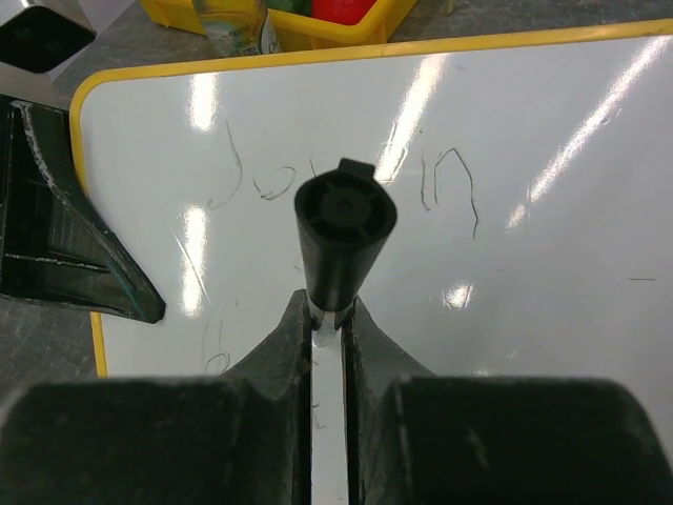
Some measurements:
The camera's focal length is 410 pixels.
how far apart pixel (290, 112) and the black marker at pixel (342, 226)
Reply in plain English.
~15.3 cm
How far away does the black marker at pixel (342, 226) sit from the point where this was shot? Reply in plain English.
Approximately 5.7 cm.
Now find how far pixel (217, 76) is from pixel (285, 471). Reply in plain English.
About 18.9 cm apart.
hey which is further back, pixel (285, 471) or pixel (429, 330)
Reply in plain English.
Pixel (429, 330) is further.
Which is at a greater distance from the camera, pixel (217, 76) or pixel (580, 96)? Reply in plain English.
Pixel (217, 76) is more distant.
Checking: how far is pixel (285, 83) from pixel (580, 96)? Reply in plain English.
Around 13.0 cm, point to point.
How distant is pixel (429, 330) from pixel (441, 305)? Reply in plain English.
It comes to 1.3 cm.
What's the distance to pixel (290, 112) from the camera position? Reply in plain English.
It's 19.5 cm away.
